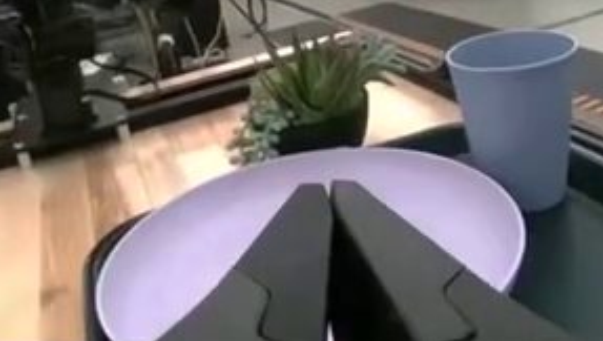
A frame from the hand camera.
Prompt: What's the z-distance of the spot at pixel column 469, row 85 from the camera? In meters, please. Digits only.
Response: 0.445

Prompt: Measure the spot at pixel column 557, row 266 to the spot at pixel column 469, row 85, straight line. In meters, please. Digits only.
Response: 0.122

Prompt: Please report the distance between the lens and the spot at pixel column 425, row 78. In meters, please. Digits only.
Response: 0.680

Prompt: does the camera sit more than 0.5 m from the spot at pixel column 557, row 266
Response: No.

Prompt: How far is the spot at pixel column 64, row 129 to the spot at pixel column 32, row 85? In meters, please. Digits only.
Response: 0.060

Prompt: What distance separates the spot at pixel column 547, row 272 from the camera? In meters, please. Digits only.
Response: 0.394

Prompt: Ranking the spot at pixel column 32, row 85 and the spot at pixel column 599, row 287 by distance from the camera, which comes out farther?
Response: spot at pixel column 32, row 85

